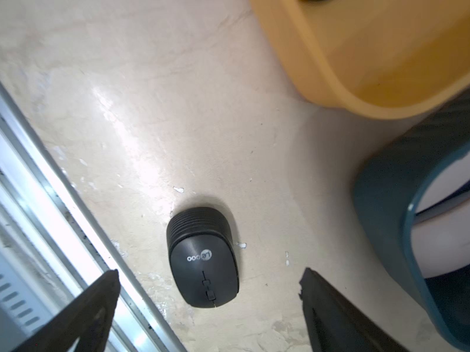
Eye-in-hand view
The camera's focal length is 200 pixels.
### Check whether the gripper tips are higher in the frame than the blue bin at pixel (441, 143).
No.

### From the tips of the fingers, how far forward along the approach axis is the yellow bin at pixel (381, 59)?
Around 12.3 cm forward.

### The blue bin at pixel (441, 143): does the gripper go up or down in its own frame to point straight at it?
In gripper coordinates, the vertical direction toward the blue bin at pixel (441, 143) is up.

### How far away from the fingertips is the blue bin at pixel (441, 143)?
About 16.4 cm from the blue bin at pixel (441, 143).

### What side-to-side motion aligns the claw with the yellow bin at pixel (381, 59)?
Estimate: 13.8 cm right.

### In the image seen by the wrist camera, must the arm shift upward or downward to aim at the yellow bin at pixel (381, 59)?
Go up.

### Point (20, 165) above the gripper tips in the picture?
Yes.

